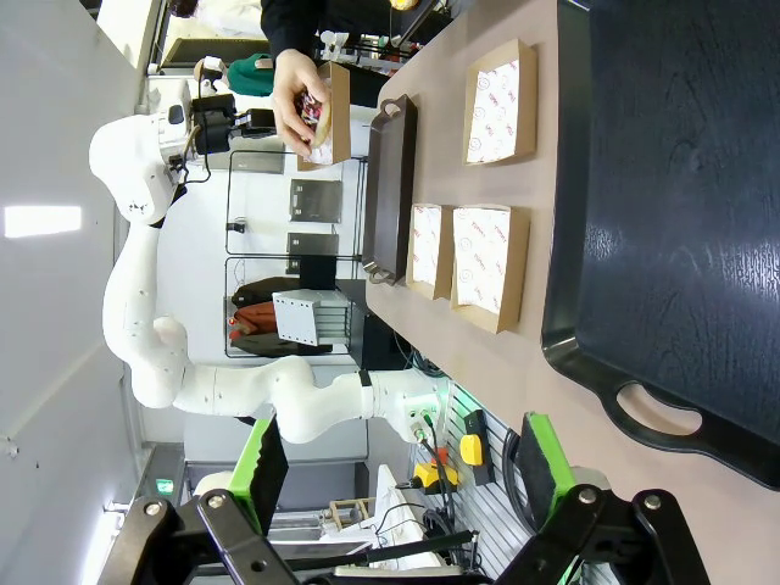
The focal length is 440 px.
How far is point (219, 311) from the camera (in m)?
4.180
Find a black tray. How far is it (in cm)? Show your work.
Position in the image: (385, 206)
Edges: (383, 280), (395, 99)
Apparent size = sqrt((395 - 383)**2 + (280 - 99)**2) = 181 px
Real size ~ 40.7 cm
Depth = focal length * real size / apparent size = 440 * 40.7 / 181 = 98.9 cm
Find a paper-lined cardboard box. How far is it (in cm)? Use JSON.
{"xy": [336, 149], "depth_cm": 54.4}
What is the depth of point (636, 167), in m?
0.310
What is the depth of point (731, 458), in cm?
20.5
